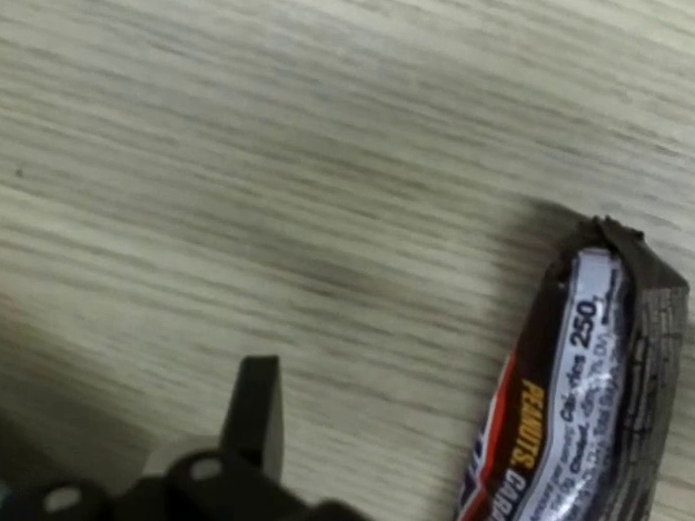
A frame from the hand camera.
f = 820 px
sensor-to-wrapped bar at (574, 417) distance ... 6 inches
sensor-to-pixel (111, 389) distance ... 7 inches
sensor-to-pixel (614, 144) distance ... 6 inches
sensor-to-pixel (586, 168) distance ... 6 inches
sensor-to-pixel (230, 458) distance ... 5 inches
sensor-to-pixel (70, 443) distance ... 7 inches
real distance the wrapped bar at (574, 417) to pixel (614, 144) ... 2 inches
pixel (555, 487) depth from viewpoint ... 6 inches
